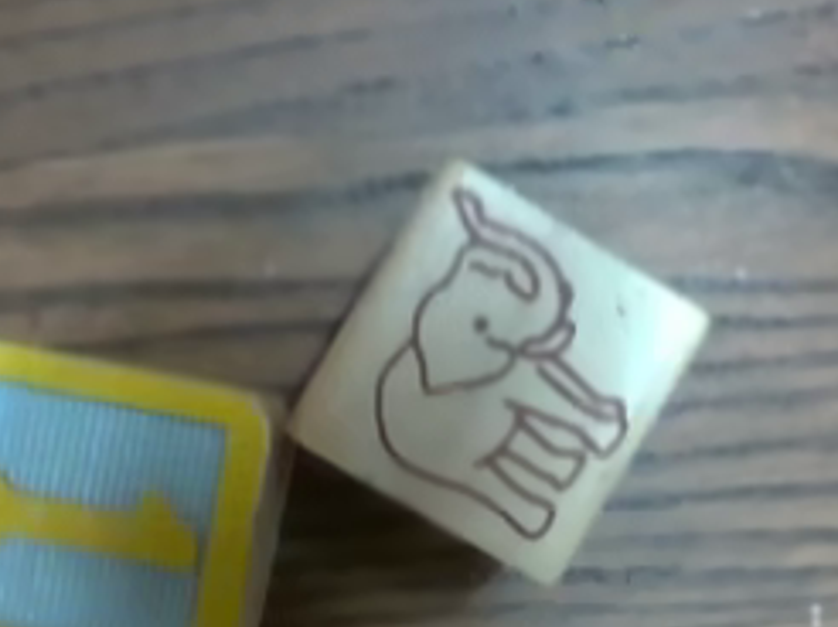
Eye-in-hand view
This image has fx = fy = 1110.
estimated width of the pale wooden cube at (512,349) (cm): 2.9
sensor-to-yellow-edged cube at (110,468) distance (cm): 10.2
the pale wooden cube at (512,349) depth from viewpoint (cm): 10.3
